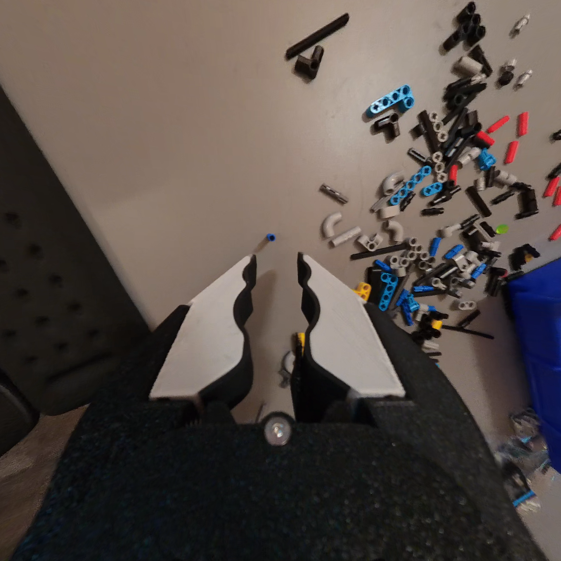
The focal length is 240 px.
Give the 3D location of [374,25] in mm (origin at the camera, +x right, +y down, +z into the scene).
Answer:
(65, -176, 162)

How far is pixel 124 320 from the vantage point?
0.174m

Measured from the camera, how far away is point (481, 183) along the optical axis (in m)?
0.189

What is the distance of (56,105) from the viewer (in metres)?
0.152

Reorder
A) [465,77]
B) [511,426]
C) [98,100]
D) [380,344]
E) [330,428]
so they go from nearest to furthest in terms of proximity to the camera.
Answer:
[330,428] → [380,344] → [98,100] → [465,77] → [511,426]

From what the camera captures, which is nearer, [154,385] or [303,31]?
[154,385]

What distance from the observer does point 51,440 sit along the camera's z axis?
966 mm

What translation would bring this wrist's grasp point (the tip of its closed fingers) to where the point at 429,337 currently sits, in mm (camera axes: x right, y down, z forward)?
(135, 66, 59)

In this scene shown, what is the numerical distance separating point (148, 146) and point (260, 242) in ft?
0.331

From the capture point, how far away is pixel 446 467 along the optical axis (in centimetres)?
4.9

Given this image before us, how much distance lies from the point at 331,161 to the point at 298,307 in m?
0.118

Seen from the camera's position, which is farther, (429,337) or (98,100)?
(429,337)

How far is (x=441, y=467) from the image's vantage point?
49 mm

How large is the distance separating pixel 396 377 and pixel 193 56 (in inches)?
8.48

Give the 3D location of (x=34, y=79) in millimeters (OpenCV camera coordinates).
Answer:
(-154, -126, 147)

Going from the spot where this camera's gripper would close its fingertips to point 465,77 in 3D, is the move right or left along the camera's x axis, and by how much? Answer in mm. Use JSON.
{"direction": "right", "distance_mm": 138}

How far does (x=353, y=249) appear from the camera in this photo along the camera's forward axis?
7.69 inches

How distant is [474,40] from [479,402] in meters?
0.313

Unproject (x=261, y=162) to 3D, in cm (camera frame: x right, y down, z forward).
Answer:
(-1.4, -8.7, 17.4)

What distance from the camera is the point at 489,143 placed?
183 mm

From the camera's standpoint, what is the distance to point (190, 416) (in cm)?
6.1

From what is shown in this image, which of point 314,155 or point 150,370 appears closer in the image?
point 150,370

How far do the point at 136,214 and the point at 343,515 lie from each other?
196 millimetres

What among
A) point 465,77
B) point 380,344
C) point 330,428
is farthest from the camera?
point 465,77

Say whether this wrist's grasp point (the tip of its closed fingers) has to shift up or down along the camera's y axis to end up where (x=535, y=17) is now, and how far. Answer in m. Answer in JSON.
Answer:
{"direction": "up", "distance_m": 0.176}

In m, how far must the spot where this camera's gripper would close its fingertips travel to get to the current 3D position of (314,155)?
0.086

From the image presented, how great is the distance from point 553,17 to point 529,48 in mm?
25
